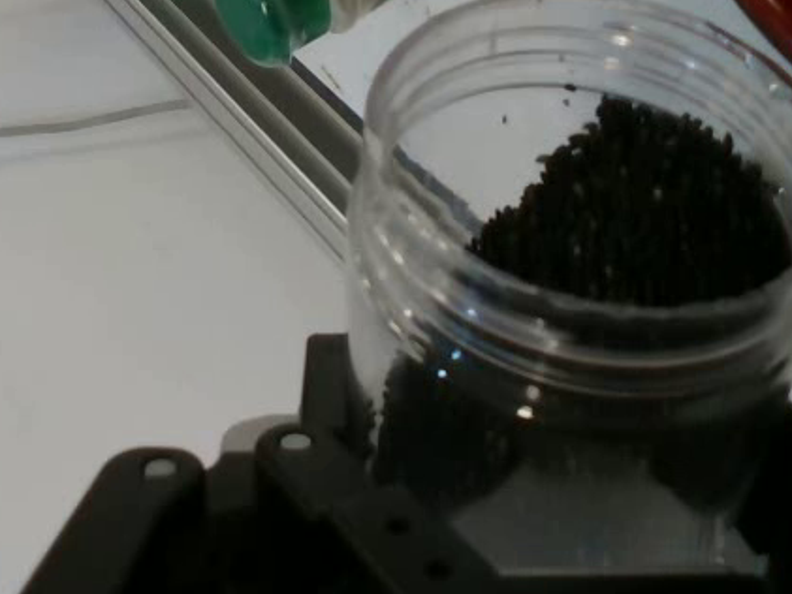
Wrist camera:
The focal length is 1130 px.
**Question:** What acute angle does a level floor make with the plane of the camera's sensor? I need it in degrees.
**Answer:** 72

